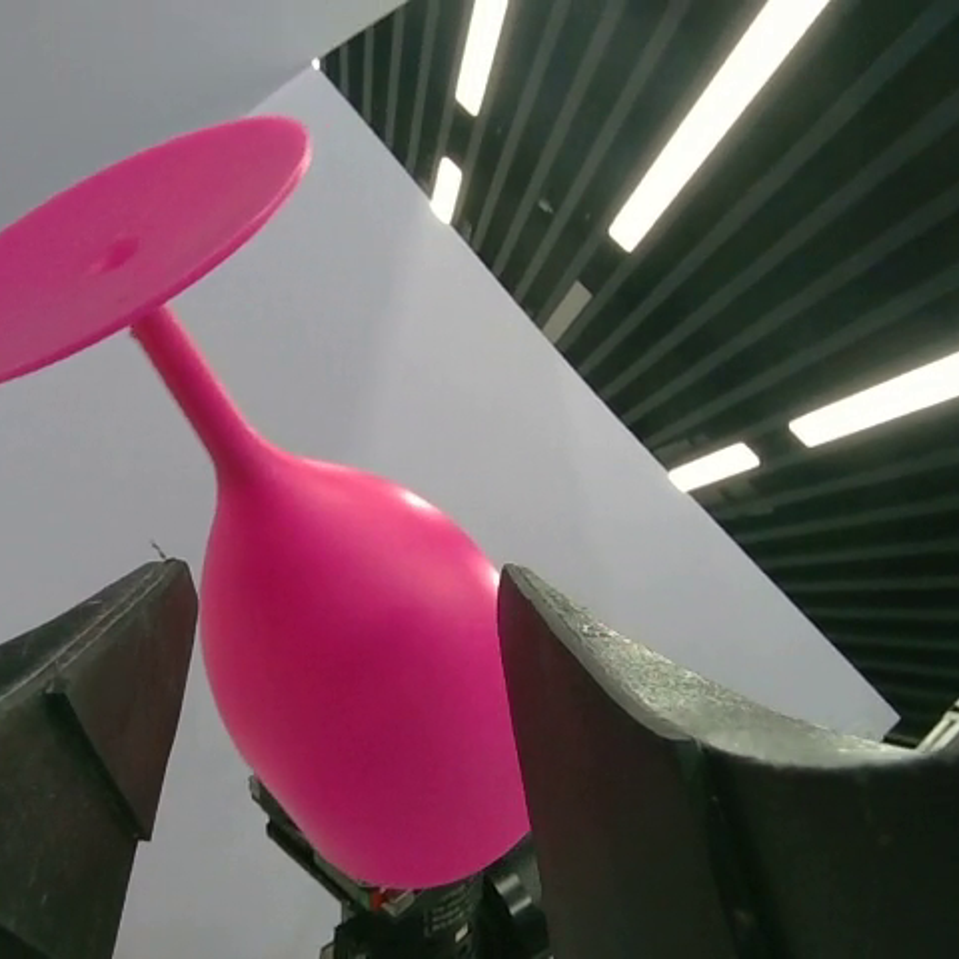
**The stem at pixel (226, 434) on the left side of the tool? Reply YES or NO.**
YES

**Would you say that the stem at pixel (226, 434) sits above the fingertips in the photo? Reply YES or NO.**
YES

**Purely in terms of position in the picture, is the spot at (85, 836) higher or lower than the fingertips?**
lower

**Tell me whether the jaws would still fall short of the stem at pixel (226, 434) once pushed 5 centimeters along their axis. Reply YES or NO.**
NO

